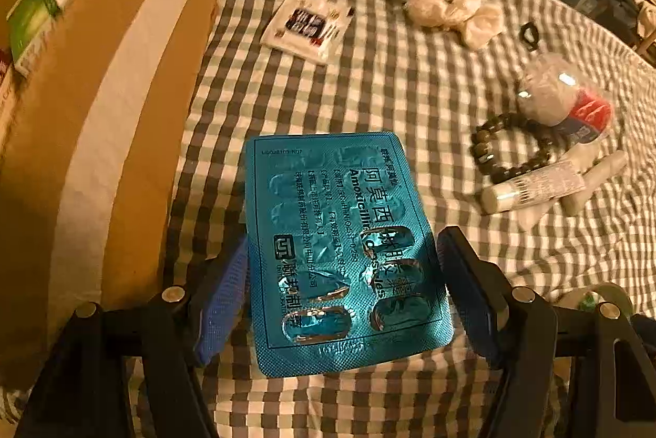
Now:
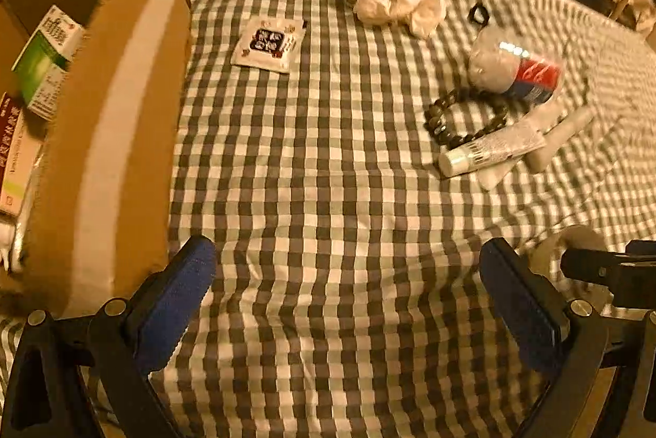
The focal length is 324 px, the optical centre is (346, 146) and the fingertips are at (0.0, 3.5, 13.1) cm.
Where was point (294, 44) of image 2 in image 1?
[336, 33]
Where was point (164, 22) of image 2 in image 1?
out of view
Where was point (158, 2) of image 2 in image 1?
out of view
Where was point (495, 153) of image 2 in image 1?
[541, 193]
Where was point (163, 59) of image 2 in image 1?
[184, 26]
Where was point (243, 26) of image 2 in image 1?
[279, 2]
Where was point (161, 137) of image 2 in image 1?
[170, 119]
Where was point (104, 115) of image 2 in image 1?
[104, 82]
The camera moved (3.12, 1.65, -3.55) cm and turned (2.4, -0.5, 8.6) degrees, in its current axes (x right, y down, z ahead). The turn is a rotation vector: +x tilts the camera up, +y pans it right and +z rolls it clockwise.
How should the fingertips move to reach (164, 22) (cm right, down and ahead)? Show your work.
In image 1: out of view, so can't triangulate
Depth ≈ 19.5 cm
Right of the camera ≈ -13.2 cm
Down from the camera ≈ -9.0 cm
Offset = (right, down, depth) − fingertips = (-13.2, -9.0, 19.5) − (0.0, 3.5, 13.1) = (-13.2, -12.5, 6.4) cm
Would the fingertips close on that exact spot? no
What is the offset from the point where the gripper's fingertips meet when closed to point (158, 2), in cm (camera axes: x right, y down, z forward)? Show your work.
In image 1: out of view, so can't triangulate
Depth ≈ 18.1 cm
Right of the camera ≈ -13.1 cm
Down from the camera ≈ -10.0 cm
Offset = (right, down, depth) − fingertips = (-13.1, -10.0, 18.1) − (0.0, 3.5, 13.1) = (-13.1, -13.5, 5.0) cm
Would the fingertips close on that exact spot? no
